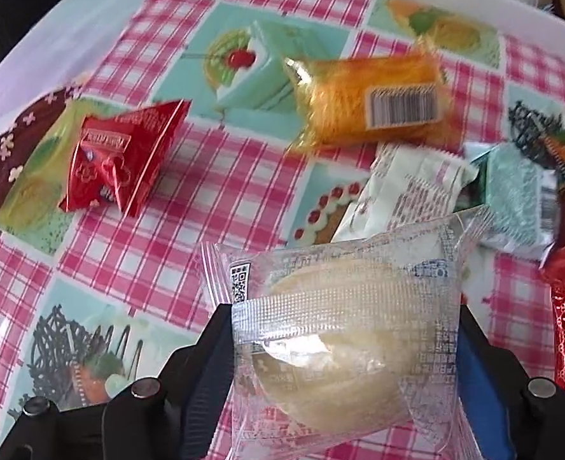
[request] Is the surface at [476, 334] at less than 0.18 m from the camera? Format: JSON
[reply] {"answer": true}
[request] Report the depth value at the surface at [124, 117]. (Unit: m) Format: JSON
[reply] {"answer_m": 0.196}
